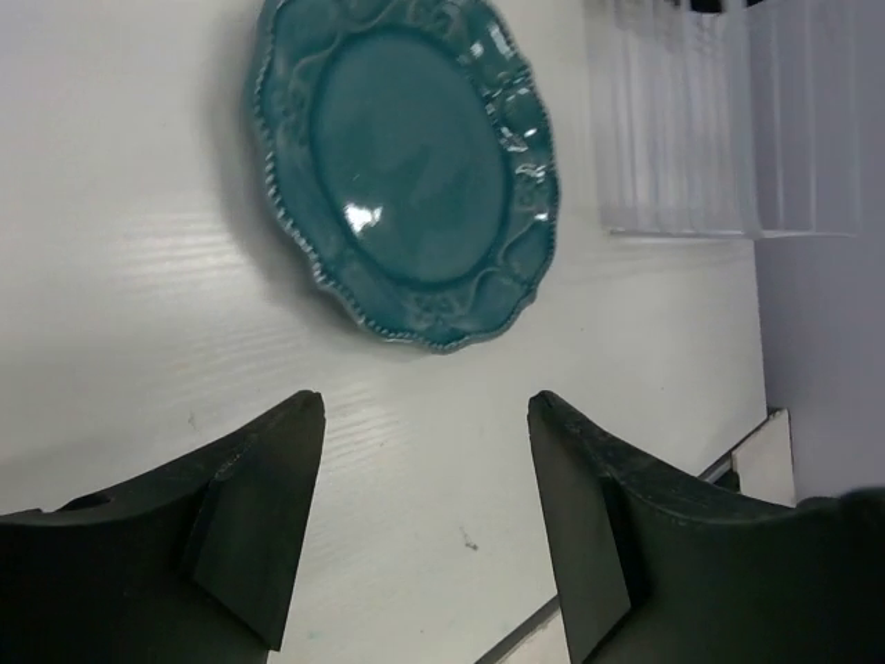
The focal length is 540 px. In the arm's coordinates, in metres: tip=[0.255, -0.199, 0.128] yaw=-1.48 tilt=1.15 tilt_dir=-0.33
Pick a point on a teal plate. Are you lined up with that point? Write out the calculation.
Teal plate: at (401, 121)
Spot straight below the gripper: (258, 397)
Offset right in the image ~ 0.068 m
Offset up in the image ~ 0.142 m
Image right, in the arm's axes = (cos(yaw), sin(yaw)) = (cos(-1.48), sin(-1.48)) = (0.091, -0.996)
Image up, in the arm's axes = (-sin(yaw), cos(yaw)) = (0.996, 0.091)
Move = offset right * image right + offset up * image up = 0.068 * (0.091, -0.996) + 0.142 * (0.996, 0.091) = (0.148, -0.055) m
Goal = tip + move = (0.255, -0.199) + (0.148, -0.055) = (0.403, -0.254) m
Distance to move = sqrt(0.148**2 + (-0.055)**2) = 0.158 m
Lined up (within 0.02 m)? 0.158 >= 0.02, so no
